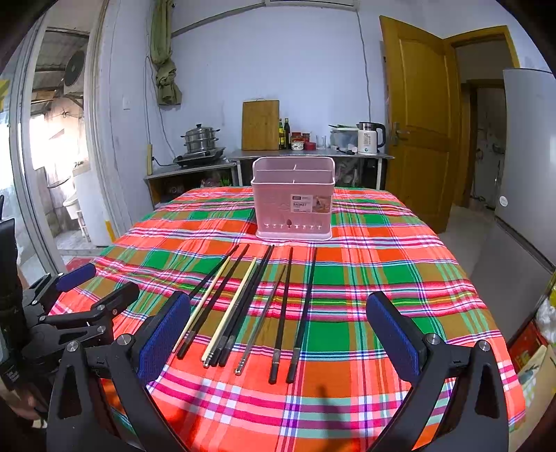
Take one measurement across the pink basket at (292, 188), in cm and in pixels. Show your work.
Actual size ≈ 13.9 cm
Edges: (254, 198), (332, 198)
Size in pixels = 332 - 254 = 78 px
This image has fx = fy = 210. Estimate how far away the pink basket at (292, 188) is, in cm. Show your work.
Depth = focal length × actual size / size in pixels = 210 × 13.9 / 78 = 37.4 cm
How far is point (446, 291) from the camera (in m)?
0.23
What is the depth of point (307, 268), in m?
0.32
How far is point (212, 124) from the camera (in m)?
1.66
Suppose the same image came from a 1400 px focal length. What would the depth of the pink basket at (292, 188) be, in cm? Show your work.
Depth = focal length × actual size / size in pixels = 1400 × 13.9 / 78 = 249.5 cm
